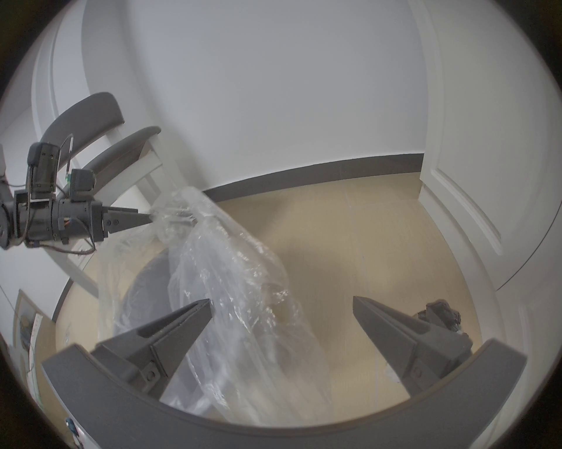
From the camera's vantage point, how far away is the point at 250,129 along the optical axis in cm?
56.0

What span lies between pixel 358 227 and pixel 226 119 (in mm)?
657

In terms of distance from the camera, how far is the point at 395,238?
1.198 feet

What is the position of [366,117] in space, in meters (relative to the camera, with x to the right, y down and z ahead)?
(0.321, -0.405, 0.449)

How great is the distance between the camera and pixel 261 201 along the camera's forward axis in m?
0.712

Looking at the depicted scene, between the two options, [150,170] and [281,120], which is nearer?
[150,170]

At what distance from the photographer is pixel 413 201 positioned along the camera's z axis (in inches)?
16.99

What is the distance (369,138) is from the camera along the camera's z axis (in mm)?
501

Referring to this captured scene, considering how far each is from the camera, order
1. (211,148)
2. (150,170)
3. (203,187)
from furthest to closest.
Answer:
(203,187) > (211,148) > (150,170)

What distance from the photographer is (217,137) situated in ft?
1.956

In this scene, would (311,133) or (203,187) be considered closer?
(311,133)

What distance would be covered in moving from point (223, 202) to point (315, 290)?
0.708 m

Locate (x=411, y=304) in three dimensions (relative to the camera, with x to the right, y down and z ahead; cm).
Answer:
(27.8, 17.0, 23.6)

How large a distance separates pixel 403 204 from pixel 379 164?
0.229 metres

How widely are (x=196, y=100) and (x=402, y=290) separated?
0.952 metres

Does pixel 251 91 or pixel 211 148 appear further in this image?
pixel 211 148

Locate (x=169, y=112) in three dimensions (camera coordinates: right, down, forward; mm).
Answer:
(-533, -535, 512)

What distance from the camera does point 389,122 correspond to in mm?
438

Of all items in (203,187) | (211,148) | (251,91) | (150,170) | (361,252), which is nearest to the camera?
(150,170)

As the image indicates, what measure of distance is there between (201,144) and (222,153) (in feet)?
0.389

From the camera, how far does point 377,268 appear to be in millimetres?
328

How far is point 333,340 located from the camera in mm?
248

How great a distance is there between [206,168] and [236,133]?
262 mm
